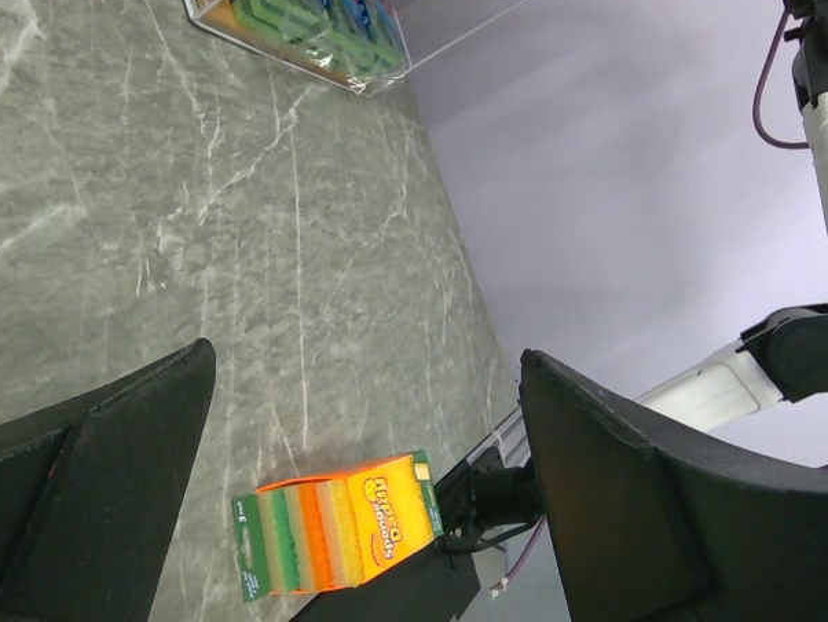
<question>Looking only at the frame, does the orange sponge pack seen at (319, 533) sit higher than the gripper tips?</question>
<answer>Nope</answer>
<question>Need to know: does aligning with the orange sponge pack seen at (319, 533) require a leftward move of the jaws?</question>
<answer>Yep</answer>
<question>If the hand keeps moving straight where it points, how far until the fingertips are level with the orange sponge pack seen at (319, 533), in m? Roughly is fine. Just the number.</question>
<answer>0.03</answer>
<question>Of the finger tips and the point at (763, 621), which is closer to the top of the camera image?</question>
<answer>The finger tips</answer>
